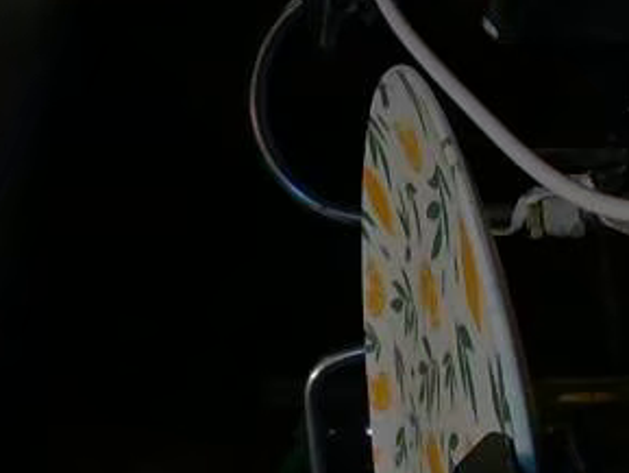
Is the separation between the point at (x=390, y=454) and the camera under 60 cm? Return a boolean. true
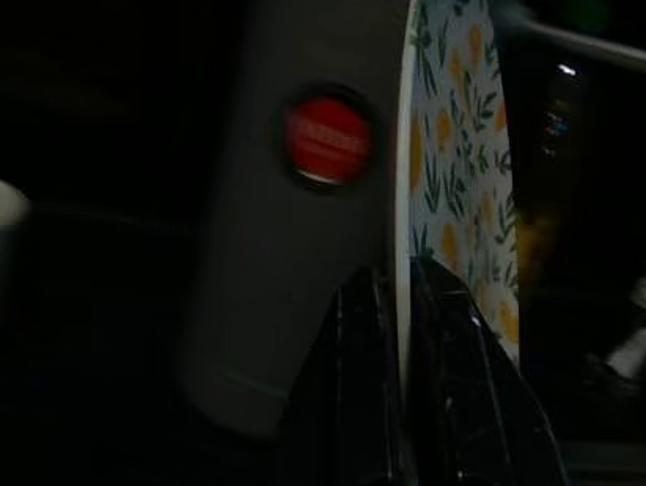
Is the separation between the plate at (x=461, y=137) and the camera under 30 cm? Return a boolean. true
